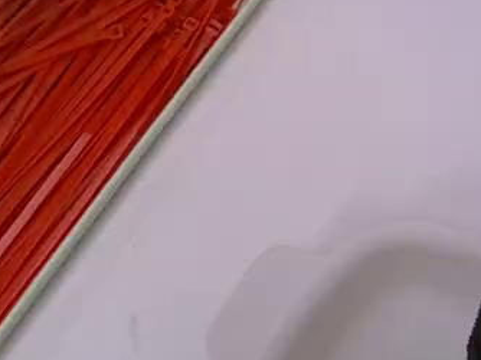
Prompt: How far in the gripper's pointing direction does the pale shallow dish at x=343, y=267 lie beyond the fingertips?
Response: approx. 10.9 cm

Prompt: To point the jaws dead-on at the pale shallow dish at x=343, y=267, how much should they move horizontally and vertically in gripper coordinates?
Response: 5.6 cm to the right, then 7.6 cm down

